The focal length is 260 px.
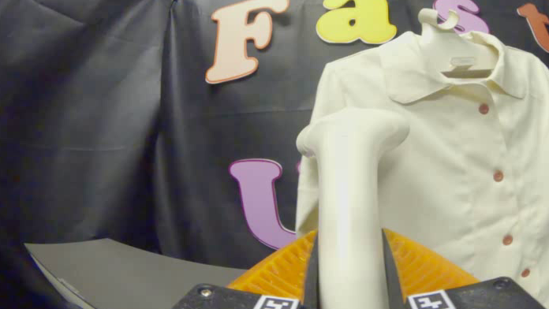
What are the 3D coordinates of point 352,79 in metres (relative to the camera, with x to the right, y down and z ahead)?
(0.096, -0.108, 0.300)

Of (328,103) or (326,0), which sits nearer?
(328,103)

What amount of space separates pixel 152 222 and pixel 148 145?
23.9 centimetres

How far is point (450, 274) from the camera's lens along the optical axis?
0.251ft

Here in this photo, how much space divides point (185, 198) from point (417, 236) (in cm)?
63.6

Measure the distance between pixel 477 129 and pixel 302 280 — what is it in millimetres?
284

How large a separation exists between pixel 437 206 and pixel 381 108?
0.475 feet

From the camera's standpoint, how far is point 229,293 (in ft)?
0.256

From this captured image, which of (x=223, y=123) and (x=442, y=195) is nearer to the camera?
(x=442, y=195)

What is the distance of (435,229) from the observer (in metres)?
0.229

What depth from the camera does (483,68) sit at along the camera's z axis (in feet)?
0.820

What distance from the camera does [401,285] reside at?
79 millimetres

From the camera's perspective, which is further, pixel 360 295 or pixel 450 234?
pixel 450 234

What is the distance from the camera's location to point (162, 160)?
0.685 meters

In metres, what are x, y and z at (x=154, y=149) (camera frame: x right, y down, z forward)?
(-0.342, -0.005, 0.678)

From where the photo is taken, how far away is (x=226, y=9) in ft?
2.396

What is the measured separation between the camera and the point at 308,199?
269 mm

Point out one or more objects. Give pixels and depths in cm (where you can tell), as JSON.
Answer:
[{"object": "black cloth wall", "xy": [79, 105]}, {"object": "cream garment steamer", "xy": [348, 199]}, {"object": "white hanger", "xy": [451, 45]}, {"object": "cream shirt", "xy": [475, 175], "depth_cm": 22.9}]
